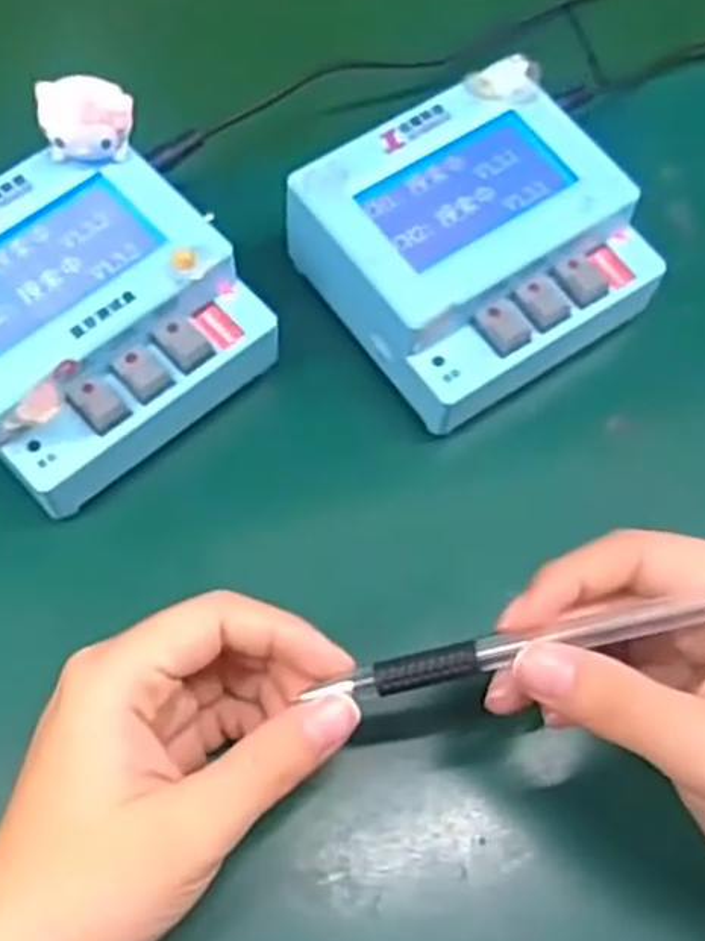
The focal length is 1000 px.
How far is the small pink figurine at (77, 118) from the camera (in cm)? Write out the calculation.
Opposite edges: (37, 118), (134, 118)
Actual size ≈ 3.2 cm
Apparent size = 134 − 37 = 97 px
Distance = focal length × actual size ÷ apparent size = 1000 × 3.2 ÷ 97 = 33.0 cm
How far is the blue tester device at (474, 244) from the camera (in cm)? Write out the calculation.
Opposite edges: (342, 323), (609, 155)
Actual size ≈ 11.4 cm
Apparent size = √((609 − 342)² + (323 − 155)²) = 315 px
Distance = focal length × actual size ÷ apparent size = 1000 × 11.4 ÷ 315 = 36.2 cm
